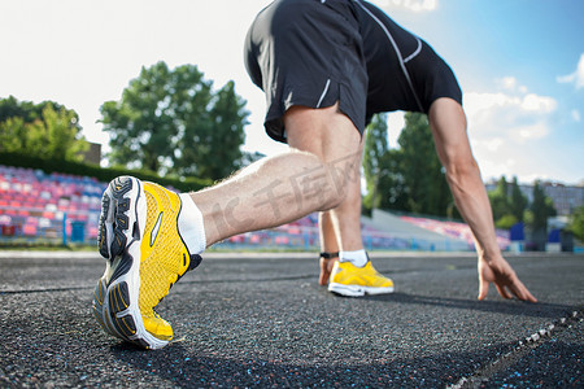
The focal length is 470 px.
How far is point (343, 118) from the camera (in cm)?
115.5
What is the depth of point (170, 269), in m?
0.86
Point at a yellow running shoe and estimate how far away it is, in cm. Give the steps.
Pixel: (139, 259)
Edges: (135, 342), (142, 182)
Span in pixels = sqrt((142 - 135)**2 + (342 - 182)**2) = 160 px
Physical span ~ 27.9 cm
Distance from the camera = focal length * physical span / span in pixels = 470 * 27.9 / 160 = 82.0 cm
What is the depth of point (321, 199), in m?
1.03
